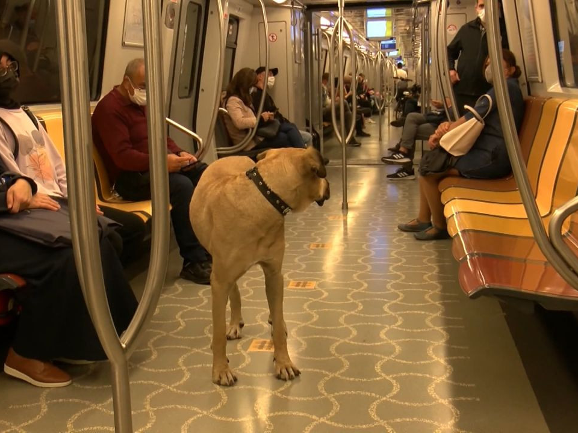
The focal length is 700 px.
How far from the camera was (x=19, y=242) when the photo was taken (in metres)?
2.86

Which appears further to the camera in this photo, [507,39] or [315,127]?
[315,127]

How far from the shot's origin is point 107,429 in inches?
96.9

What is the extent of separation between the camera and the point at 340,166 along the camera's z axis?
10.3 metres

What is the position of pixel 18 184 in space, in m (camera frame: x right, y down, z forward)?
(-1.16, -0.14, 2.98)

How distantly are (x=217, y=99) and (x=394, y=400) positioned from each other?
289 cm

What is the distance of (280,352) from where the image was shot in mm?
2880

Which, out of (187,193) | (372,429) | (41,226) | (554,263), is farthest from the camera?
(187,193)

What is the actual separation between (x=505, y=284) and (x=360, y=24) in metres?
15.3

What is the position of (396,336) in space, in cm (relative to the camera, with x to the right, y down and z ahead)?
(50, 56, 332)

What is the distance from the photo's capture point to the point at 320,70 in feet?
35.6

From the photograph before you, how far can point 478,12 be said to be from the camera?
6354 millimetres

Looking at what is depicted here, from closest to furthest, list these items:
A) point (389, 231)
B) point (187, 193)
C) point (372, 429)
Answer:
point (372, 429), point (187, 193), point (389, 231)

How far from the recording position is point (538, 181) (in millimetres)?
3947

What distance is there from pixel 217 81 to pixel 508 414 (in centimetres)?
321

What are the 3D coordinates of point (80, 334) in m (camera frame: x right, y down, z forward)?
(-0.85, 0.48, 2.85)

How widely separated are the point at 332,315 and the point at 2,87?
6.48 ft

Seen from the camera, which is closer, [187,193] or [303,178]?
[303,178]

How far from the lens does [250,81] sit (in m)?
8.10

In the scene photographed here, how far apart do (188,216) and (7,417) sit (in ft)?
6.89

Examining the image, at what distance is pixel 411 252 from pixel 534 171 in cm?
115

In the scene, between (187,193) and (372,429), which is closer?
(372,429)

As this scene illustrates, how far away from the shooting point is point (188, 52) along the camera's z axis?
802 cm
